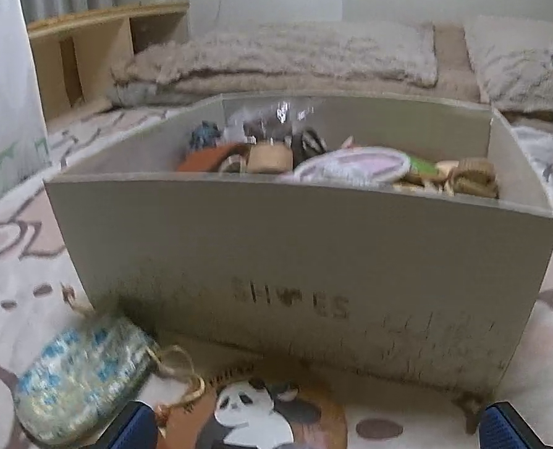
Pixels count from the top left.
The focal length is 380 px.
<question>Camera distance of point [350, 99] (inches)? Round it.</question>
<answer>15in</answer>
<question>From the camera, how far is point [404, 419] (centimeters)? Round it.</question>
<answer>17cm</answer>
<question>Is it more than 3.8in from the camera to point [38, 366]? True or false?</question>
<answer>true</answer>
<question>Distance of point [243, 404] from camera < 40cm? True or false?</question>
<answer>true</answer>
